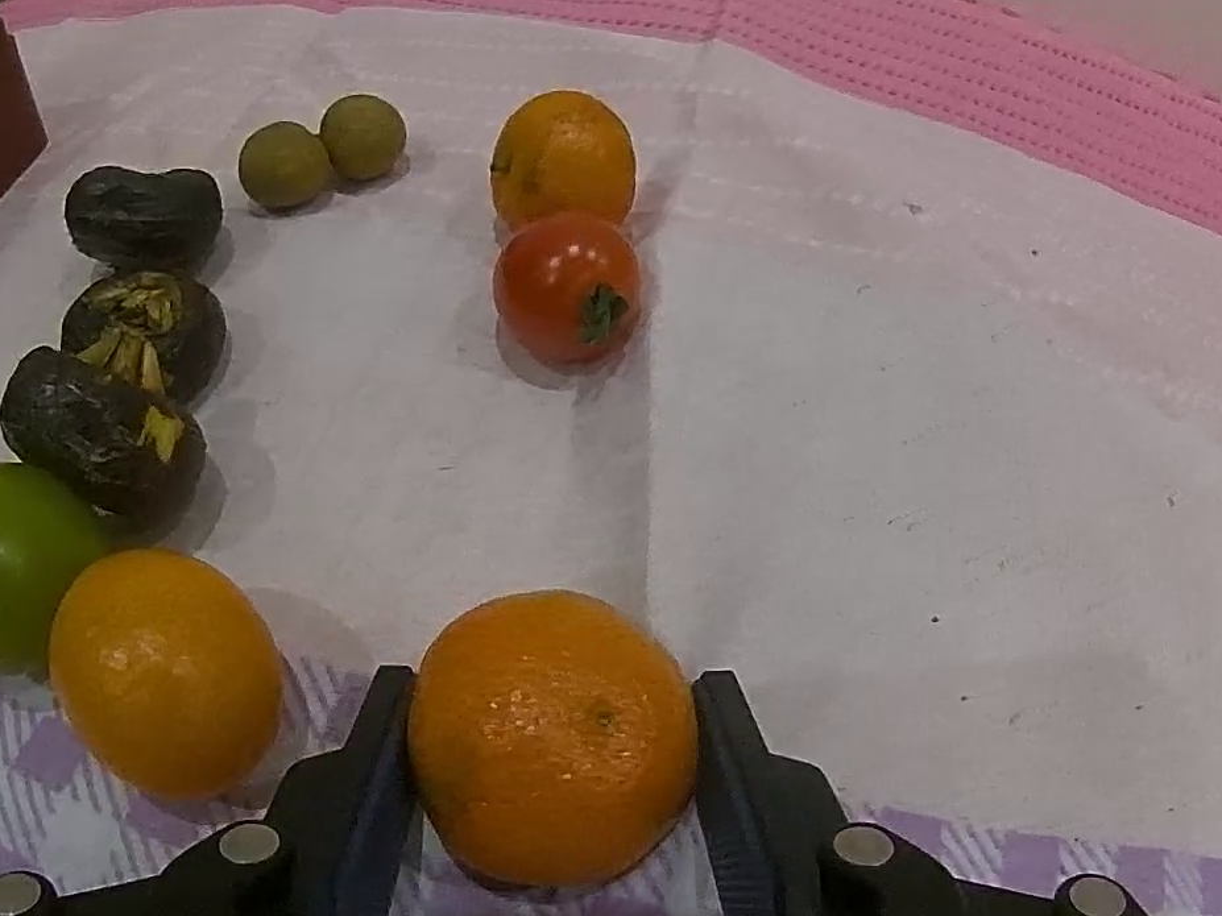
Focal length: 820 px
If the green fruit at pixel (x=3, y=535) started tipping sideways toward the large orange at pixel (x=551, y=720), which side of the green fruit at pixel (x=3, y=535), right or left as the camera sees it, would need a brace?
Options: left | right
right
In 'the red tomato at pixel (x=566, y=286) is ___ the camera than the large orange at pixel (x=551, y=720)', which phrase, farther from or closer to, would make the sentence wrong?
Options: farther from | closer to
closer to
Tap the green fruit at pixel (x=3, y=535) on its left side, camera view. Does the green fruit at pixel (x=3, y=535) end up closer or farther, relative to the large orange at pixel (x=551, y=720)?
Options: closer | farther
closer
To stretch a string straight from the camera to one object, which needs the shorter string, the red tomato at pixel (x=566, y=286) or the large orange at pixel (x=551, y=720)?
Options: the large orange | the red tomato
the large orange
